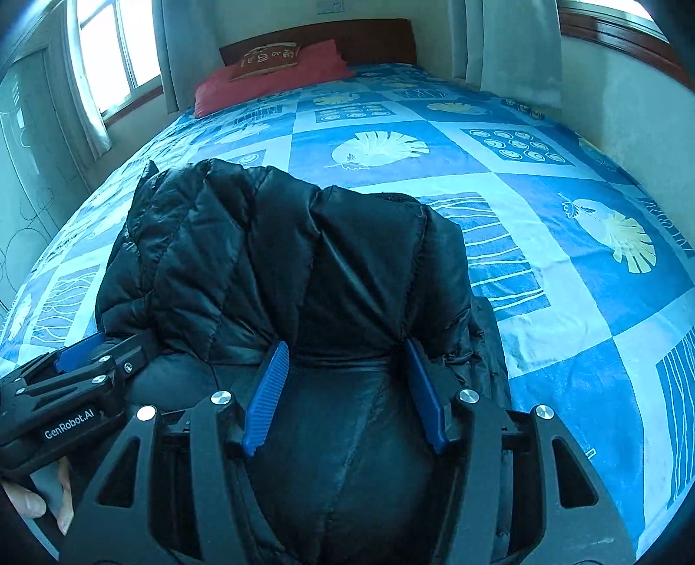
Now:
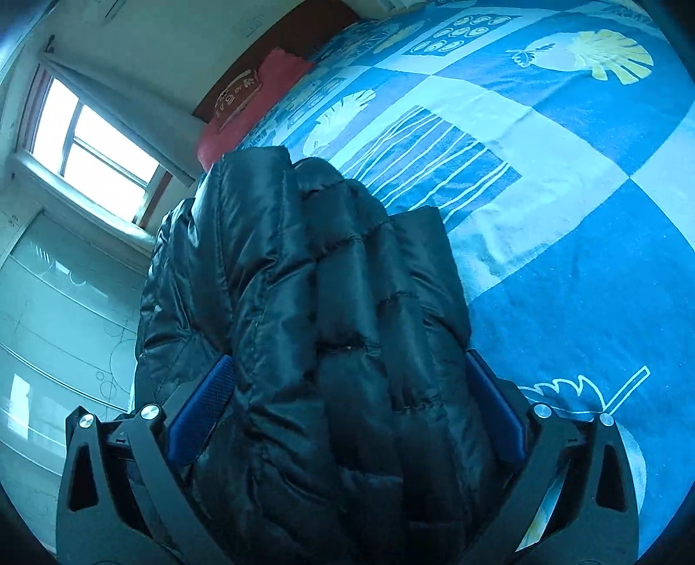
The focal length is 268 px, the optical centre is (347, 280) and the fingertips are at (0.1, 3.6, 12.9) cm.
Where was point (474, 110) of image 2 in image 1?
[528, 232]
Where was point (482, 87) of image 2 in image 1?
[537, 216]
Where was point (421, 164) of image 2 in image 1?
[476, 252]
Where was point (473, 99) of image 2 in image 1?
[529, 222]
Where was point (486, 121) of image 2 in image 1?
[536, 247]
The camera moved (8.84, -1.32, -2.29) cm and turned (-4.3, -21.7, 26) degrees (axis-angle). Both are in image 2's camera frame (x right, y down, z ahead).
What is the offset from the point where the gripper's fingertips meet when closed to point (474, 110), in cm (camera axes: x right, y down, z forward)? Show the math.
In image 1: (528, 232)
Lens distortion: too large to triangulate
Estimated depth ≈ 14.6 cm
Right of the camera ≈ 9.0 cm
Down from the camera ≈ -12.1 cm
From the fingertips = (right, down, depth) − fingertips = (9.0, -12.1, 14.6) − (0.1, 3.6, 12.9) = (8.9, -15.7, 1.7) cm
Would closing now pinch that exact spot? no
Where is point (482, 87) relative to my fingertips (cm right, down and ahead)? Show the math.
In image 1: (537, 216)
Lens distortion: too large to triangulate
Estimated depth ≈ 14.8 cm
Right of the camera ≈ 10.5 cm
Down from the camera ≈ -15.1 cm
From the fingertips = (right, down, depth) − fingertips = (10.5, -15.1, 14.8) − (0.1, 3.6, 12.9) = (10.4, -18.7, 1.9) cm
Would closing now pinch that exact spot? no
